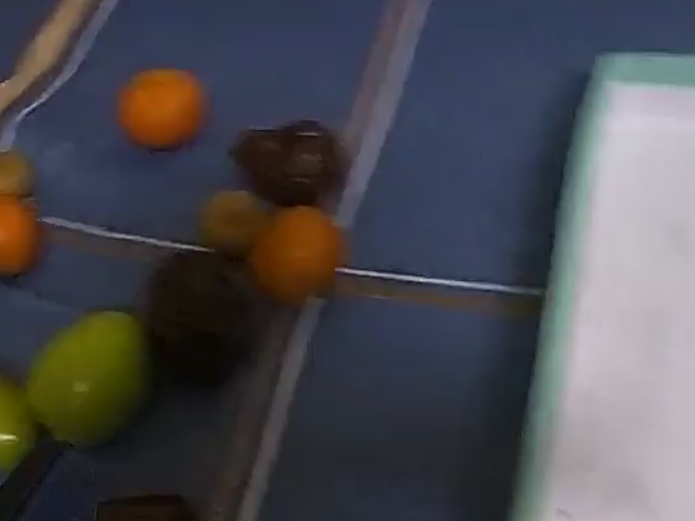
If this photo were mirrored horizontally, would the mango appear to the left or right of the orange at pixel 298,251?
Options: left | right
right
Suppose a robot drags the mango a little to the left. Relative to the image, is that toward the centre or away from the centre?
Options: away from the centre | toward the centre
away from the centre
